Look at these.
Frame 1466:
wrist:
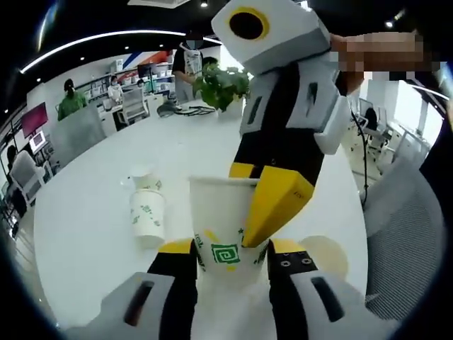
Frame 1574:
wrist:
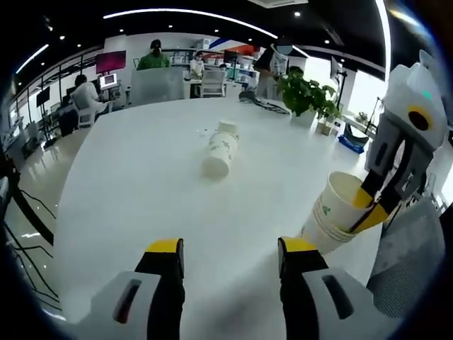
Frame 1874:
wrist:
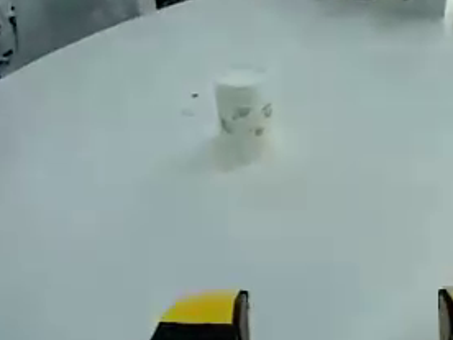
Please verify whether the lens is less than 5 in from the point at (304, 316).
No
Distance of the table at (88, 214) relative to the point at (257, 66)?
Best guess: 13.8 in.
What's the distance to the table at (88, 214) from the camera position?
That's 14.0 in.
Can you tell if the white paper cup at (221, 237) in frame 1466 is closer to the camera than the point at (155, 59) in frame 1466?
Yes
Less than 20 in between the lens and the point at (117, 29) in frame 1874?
No
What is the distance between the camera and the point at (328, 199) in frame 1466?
Roughly 11.3 in from the viewpoint.
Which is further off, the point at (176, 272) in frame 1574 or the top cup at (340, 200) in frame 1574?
The top cup at (340, 200) in frame 1574 is farther.
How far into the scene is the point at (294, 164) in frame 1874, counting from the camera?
13.9 in, roughly.
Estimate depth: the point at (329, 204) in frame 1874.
The point at (329, 204) in frame 1874 sits about 12.0 in away.
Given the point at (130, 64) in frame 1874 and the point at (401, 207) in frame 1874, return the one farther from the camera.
The point at (130, 64) in frame 1874, I'd say.
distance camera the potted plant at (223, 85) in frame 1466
Around 23.0 in.
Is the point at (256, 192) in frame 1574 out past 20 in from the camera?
No
